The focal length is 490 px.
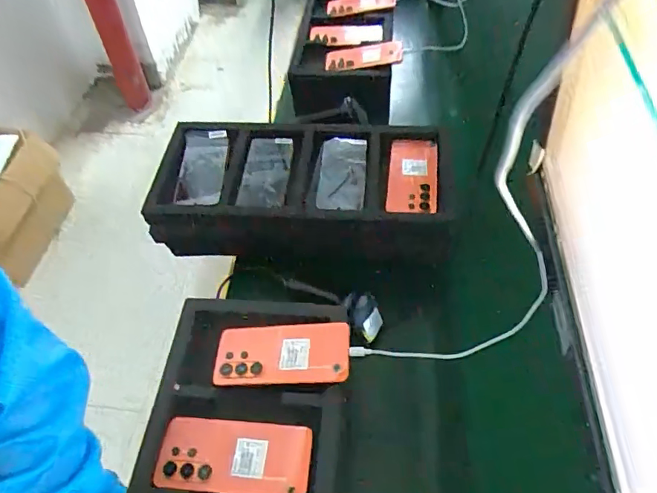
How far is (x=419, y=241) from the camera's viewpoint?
76.3 centimetres

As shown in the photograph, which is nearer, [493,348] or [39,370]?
[39,370]

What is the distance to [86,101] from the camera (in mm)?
2051

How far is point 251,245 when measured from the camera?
0.791 m

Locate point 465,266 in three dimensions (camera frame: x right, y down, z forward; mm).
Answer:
(213, 32, 765)

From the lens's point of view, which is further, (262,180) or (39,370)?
(262,180)

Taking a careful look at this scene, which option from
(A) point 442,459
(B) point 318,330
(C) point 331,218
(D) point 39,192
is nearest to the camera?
(A) point 442,459

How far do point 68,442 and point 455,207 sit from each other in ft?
1.904

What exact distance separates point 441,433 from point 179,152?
0.609 metres

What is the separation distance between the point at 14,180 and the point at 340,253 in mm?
1360

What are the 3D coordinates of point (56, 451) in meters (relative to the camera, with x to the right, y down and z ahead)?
(-0.205, 0.155, 0.372)

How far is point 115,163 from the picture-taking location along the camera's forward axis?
1.842 m

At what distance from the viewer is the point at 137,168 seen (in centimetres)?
185.6

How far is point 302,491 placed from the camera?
525 millimetres

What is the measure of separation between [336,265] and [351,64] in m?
0.520

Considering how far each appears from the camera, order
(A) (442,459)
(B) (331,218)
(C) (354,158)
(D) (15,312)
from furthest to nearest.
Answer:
(C) (354,158), (B) (331,218), (A) (442,459), (D) (15,312)

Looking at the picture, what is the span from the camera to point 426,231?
2.470 ft

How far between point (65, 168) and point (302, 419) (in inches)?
62.56

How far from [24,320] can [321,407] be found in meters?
0.319

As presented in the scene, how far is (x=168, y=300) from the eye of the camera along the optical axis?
1.842 metres

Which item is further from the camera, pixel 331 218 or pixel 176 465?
pixel 331 218

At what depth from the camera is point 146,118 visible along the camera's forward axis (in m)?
2.015

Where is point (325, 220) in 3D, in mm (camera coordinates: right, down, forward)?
(-4, -41, 758)
